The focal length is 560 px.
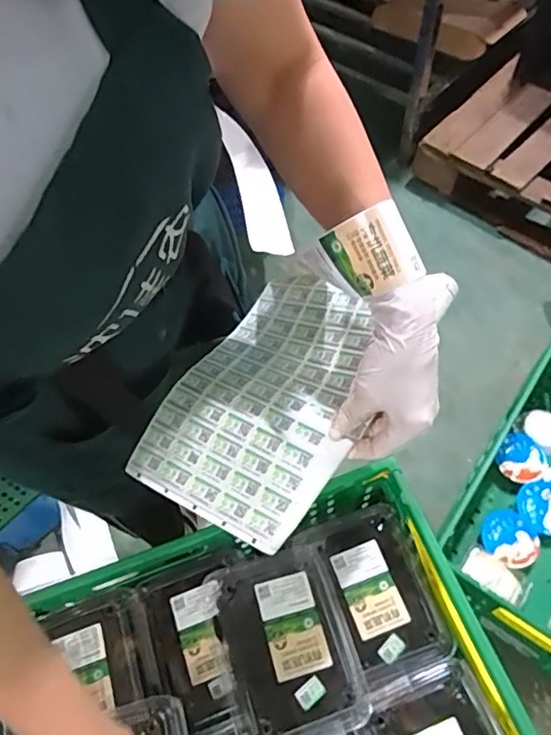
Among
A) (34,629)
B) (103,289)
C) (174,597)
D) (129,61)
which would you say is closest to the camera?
(129,61)

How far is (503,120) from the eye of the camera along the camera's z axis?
1672mm

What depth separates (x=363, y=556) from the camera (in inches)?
24.22

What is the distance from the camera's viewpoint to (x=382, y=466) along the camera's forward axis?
2.013 ft

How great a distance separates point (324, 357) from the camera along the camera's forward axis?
1.643 ft

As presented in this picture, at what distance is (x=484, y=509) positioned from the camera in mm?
1181

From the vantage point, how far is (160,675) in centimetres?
57.9

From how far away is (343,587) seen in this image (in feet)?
1.982

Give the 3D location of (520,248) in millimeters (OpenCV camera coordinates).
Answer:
(671, -325, 1520)

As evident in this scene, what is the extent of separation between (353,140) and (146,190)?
16.6 centimetres

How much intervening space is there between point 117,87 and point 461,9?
185.7 cm

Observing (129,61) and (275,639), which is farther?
(275,639)

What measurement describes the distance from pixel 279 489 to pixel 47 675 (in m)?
0.210

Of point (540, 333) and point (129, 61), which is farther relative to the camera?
point (540, 333)

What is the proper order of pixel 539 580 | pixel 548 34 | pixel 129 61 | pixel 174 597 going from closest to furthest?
pixel 129 61 < pixel 174 597 < pixel 539 580 < pixel 548 34

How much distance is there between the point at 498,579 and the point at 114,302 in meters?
1.014

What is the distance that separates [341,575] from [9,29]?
0.564m

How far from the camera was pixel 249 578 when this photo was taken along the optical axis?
0.609m

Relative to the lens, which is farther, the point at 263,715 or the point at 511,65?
the point at 511,65

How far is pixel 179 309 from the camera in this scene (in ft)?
1.620

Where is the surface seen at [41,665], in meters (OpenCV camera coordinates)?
(-0.165, 0.210, 0.392)

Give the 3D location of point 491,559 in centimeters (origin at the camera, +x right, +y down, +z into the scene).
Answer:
(43.0, 38.2, 110.3)

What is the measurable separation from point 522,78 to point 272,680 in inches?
70.55
